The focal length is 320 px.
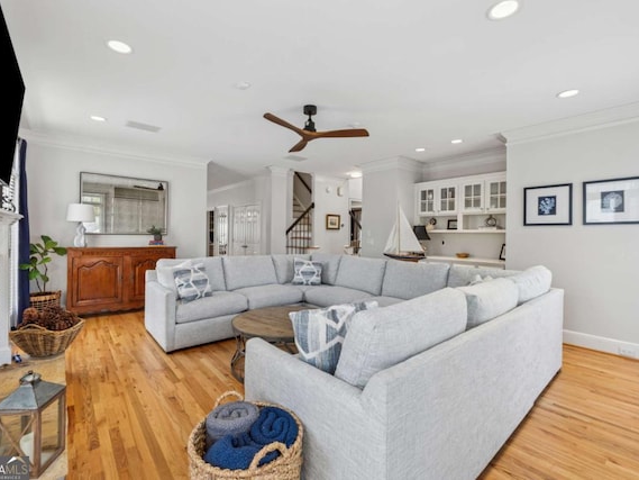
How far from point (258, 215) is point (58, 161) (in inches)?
141

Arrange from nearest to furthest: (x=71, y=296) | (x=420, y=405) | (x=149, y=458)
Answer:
(x=420, y=405)
(x=149, y=458)
(x=71, y=296)

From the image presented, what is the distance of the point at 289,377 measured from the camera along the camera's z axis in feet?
4.37

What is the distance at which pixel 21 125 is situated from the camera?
380 centimetres

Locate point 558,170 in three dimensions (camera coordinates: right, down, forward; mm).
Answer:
(2660, -775, 3611)

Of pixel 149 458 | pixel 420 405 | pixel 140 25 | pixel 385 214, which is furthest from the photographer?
pixel 385 214

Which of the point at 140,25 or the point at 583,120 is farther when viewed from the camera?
the point at 583,120

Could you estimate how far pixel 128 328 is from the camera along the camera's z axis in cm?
381

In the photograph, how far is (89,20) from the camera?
194 cm

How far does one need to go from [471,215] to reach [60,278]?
19.4 feet

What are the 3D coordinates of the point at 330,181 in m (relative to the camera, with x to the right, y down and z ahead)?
(0.25, -1.31, 7.26)

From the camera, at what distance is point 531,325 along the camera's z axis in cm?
202

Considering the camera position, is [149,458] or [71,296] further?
[71,296]

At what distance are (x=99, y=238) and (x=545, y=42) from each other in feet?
18.1

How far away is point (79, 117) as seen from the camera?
3.56 m

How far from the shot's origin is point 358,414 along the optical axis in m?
1.07

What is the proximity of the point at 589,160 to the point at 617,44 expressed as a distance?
1.60 metres

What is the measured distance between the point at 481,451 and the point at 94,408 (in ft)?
7.57

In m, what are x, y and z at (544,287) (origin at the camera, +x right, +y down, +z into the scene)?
(1.73, 0.36, 2.49)

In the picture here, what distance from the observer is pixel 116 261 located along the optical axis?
441cm

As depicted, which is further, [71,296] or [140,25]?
[71,296]

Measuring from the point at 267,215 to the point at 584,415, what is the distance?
18.0 feet

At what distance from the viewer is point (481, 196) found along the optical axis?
4689 mm
